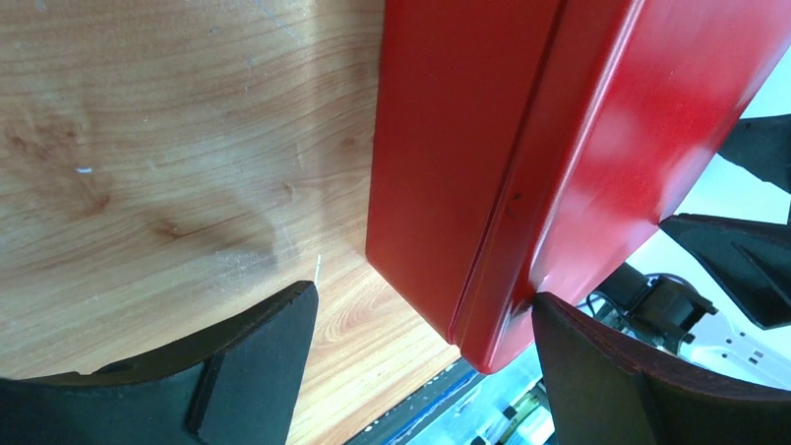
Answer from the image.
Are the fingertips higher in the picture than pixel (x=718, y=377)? Yes.
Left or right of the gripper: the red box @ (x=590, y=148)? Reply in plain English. Going by the photo, right.
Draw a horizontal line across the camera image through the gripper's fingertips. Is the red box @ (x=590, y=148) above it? Yes.
